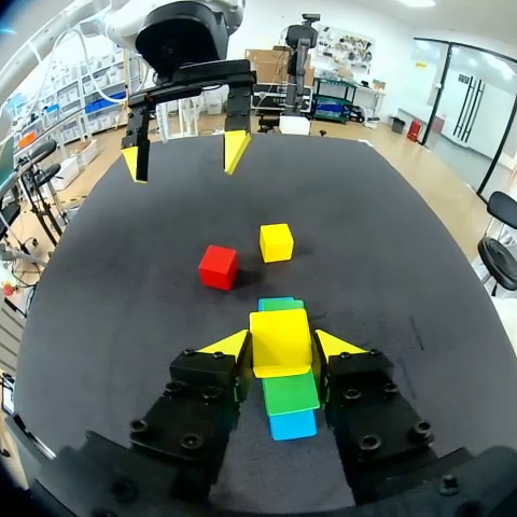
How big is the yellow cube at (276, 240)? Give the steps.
Real size ≈ 4.0 cm
Edges: (276, 224), (276, 261)
Size in pixels = 261 − 224 = 37 px
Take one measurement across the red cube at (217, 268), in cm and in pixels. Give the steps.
Real size ≈ 4.0 cm
Edges: (214, 286), (223, 247)
Size in pixels = √((223 − 214)² + (286 − 247)²) = 40 px
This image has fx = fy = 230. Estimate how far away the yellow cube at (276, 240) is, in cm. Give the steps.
Depth = focal length × real size ÷ size in pixels = 230 × 4.0 ÷ 37 = 24.9 cm
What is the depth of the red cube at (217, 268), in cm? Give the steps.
Depth = focal length × real size ÷ size in pixels = 230 × 4.0 ÷ 40 = 23.0 cm
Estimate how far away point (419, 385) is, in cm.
16.7
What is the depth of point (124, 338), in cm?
16.5
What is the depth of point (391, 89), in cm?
342.2
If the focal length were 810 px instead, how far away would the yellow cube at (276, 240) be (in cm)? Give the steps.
Depth = focal length × real size ÷ size in pixels = 810 × 4.0 ÷ 37 = 87.6 cm
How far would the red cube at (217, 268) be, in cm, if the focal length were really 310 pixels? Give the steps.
Depth = focal length × real size ÷ size in pixels = 310 × 4.0 ÷ 40 = 31.0 cm
